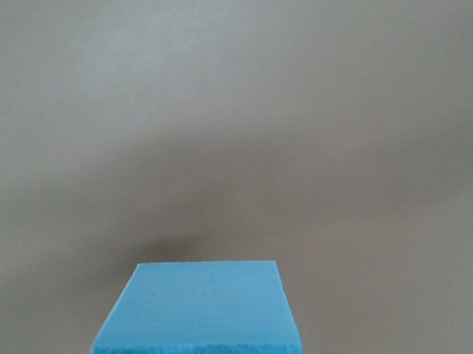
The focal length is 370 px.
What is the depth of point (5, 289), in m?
0.292
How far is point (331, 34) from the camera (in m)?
0.275
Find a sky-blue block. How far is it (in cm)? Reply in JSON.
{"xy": [197, 345], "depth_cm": 9.9}
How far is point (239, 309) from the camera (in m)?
0.118
